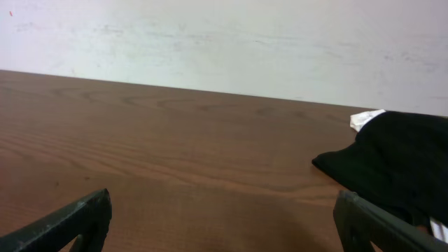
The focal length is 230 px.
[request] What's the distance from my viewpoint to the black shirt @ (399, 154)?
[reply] 14.5 inches
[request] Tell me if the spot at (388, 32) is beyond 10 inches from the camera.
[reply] Yes
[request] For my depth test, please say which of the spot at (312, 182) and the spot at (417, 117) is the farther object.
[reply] The spot at (417, 117)
